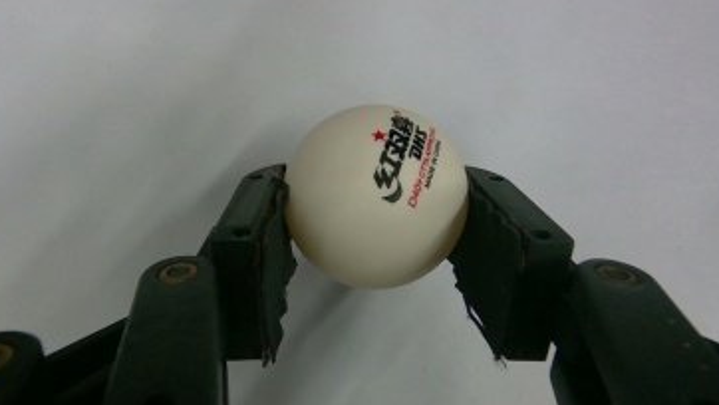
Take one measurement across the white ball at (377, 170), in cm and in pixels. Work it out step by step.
Real span ≈ 3.1 cm
Edge pixels: (377, 106), (377, 286)
Span in the image = 286 - 106 = 180 px
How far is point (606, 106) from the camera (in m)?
0.15
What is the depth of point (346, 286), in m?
0.14
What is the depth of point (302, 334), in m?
0.13
